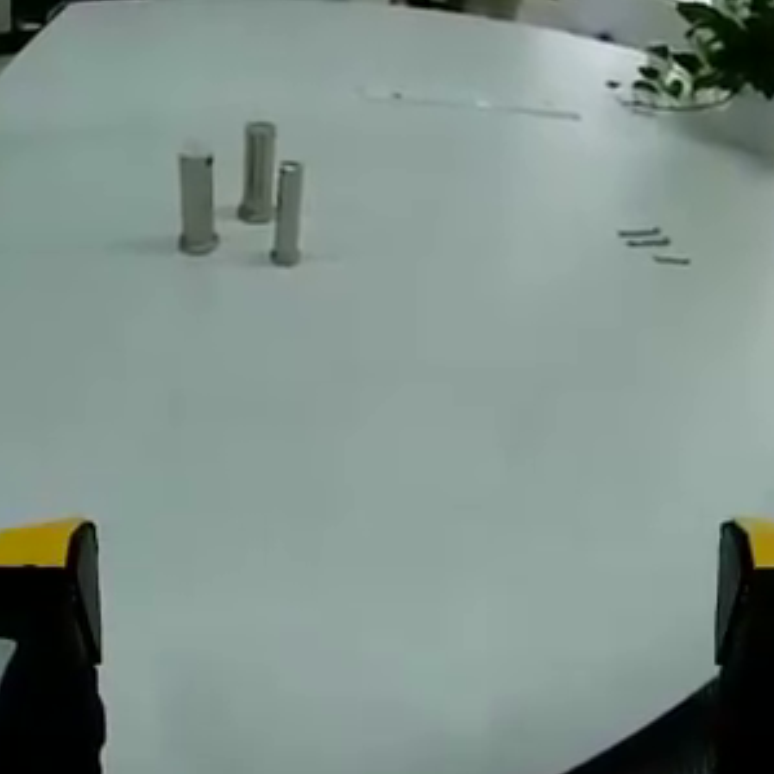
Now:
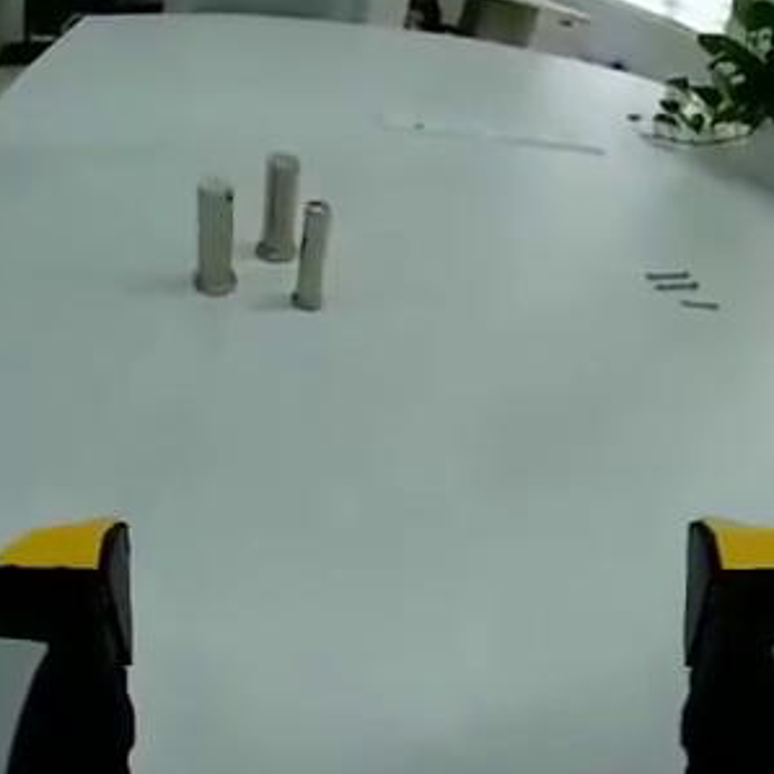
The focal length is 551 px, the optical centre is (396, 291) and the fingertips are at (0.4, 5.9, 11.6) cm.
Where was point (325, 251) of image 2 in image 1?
[300, 208]
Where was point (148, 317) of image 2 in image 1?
[135, 281]
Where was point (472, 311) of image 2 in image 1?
[447, 267]
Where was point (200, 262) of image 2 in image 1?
[184, 225]
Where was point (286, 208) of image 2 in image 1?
[264, 172]
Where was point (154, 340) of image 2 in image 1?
[140, 304]
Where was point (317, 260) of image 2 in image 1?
[292, 217]
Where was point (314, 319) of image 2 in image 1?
[294, 275]
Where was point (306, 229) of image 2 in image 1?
[281, 187]
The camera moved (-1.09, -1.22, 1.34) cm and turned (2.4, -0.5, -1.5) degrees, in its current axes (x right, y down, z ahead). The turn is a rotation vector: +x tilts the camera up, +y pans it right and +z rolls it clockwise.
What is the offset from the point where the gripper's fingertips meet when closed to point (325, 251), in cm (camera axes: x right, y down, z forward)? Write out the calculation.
Match in image 1: (300, 208)
Lens distortion: too large to triangulate
Estimated depth ≈ 29.3 cm
Right of the camera = (x - centre x) · depth / focal length = (325 - 396) · 29.3 / 551 = -3.8 cm
Down from the camera = (y - centre y) · depth / focal length = (251 - 291) · 29.3 / 551 = -2.1 cm
From the fingertips = (right, down, depth) - fingertips = (-3.8, -2.1, 29.3) - (0.4, 5.9, 11.6) = (-4.2, -8.0, 17.7) cm
Is that point where the fingertips would close? no
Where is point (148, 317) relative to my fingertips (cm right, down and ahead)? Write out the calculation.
Match in image 1: (135, 281)
Lens distortion: too large to triangulate
Estimated depth ≈ 27.9 cm
Right of the camera ≈ -13.5 cm
Down from the camera ≈ 1.4 cm
From the fingertips = (right, down, depth) - fingertips = (-13.5, 1.4, 27.9) - (0.4, 5.9, 11.6) = (-13.9, -4.5, 16.3) cm
Is that point where the fingertips would close? no
